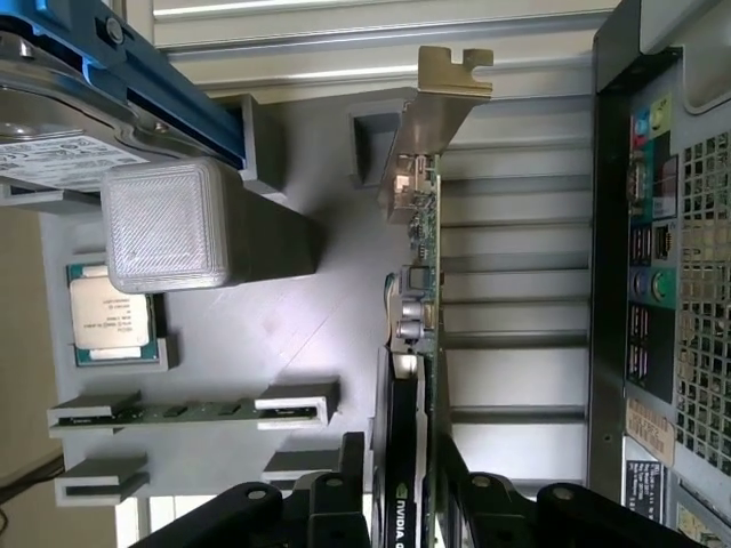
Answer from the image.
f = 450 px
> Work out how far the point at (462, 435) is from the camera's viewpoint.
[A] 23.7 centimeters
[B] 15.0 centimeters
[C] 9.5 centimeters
[A]
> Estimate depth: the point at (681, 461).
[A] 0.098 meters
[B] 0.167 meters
[B]
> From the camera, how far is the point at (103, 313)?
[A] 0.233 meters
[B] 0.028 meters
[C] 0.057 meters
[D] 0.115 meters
[A]
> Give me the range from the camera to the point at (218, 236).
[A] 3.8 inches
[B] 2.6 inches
[A]
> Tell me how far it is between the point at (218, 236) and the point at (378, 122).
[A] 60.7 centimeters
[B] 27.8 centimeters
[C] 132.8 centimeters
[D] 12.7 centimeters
[D]
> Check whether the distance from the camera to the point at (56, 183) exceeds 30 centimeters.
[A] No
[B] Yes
[A]
